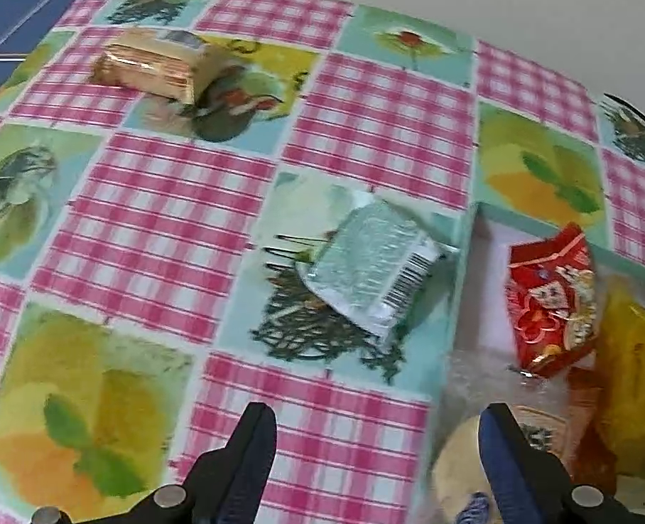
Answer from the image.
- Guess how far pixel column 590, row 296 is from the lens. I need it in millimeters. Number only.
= 195
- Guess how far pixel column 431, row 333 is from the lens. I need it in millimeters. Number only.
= 228
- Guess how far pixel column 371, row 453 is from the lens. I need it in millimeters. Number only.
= 196
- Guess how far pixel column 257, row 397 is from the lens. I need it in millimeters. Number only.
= 205
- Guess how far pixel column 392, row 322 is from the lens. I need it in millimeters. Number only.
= 204
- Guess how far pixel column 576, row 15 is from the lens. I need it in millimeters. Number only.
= 312
